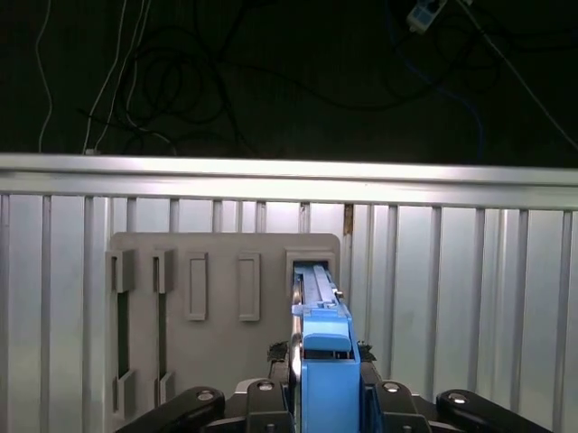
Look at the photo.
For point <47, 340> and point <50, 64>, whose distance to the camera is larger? Point <50, 64>
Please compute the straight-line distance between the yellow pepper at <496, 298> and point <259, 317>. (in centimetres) Yellow pepper not found
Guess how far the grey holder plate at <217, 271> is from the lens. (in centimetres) 31.5 centimetres
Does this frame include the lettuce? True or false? False
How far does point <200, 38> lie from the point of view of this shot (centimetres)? 113.6 centimetres
